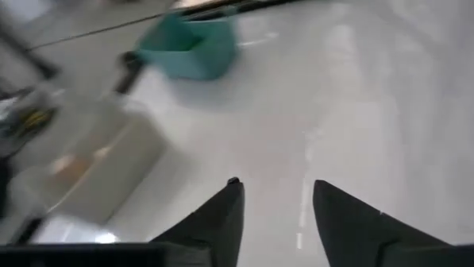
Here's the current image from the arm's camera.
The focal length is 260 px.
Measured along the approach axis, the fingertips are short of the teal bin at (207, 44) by 0.395 m.
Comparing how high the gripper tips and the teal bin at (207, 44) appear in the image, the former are lower.
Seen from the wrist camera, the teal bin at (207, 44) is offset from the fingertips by 0.099 m to the left.
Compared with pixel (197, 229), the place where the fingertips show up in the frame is higher.
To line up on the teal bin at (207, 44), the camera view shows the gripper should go up.
